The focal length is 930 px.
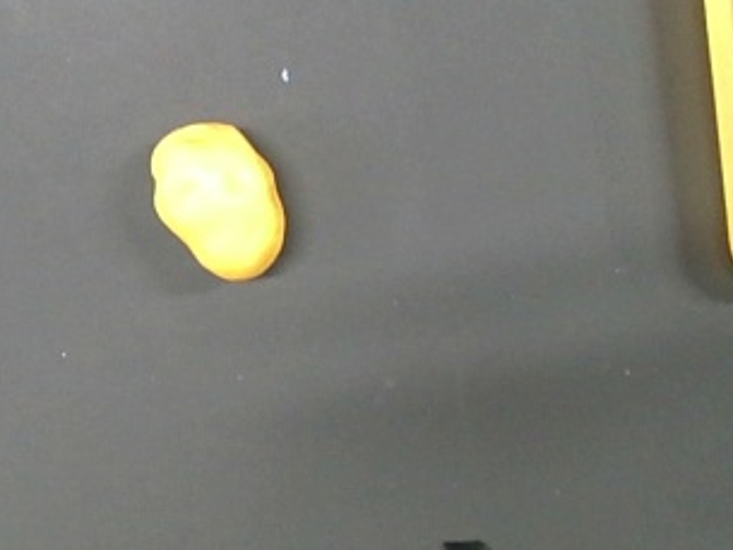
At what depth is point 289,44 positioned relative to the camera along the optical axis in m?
0.544

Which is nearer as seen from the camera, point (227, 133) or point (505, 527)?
point (227, 133)

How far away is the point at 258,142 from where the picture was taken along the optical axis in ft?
1.820

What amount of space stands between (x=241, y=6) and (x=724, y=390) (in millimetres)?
384

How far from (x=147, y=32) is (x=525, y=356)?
30.5 cm

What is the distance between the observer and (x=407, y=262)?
0.580 metres

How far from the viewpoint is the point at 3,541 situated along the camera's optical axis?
0.591 m

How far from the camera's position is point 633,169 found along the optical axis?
582 mm

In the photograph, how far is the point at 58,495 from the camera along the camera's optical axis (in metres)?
0.588

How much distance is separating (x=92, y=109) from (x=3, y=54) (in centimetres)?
6.1

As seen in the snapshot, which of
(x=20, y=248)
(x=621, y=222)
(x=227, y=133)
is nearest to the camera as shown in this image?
(x=227, y=133)

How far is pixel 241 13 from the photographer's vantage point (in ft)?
1.762

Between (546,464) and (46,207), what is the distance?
1.167 ft

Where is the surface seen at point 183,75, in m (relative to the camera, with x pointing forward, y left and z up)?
(0.541, 0.108, 0.118)

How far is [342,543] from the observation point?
2.019 ft

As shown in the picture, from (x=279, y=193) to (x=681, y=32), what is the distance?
253 mm

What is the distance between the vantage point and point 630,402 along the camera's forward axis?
2.016 ft

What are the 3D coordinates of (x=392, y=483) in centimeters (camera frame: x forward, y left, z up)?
(61.0, -1.5, -13.5)

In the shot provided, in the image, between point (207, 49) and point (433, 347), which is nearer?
point (207, 49)

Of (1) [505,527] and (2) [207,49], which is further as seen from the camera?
(1) [505,527]

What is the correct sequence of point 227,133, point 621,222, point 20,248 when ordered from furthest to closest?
point 621,222 → point 20,248 → point 227,133

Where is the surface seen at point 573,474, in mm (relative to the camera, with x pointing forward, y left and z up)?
(621, -131, -128)

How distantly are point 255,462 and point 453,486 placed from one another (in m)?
0.128
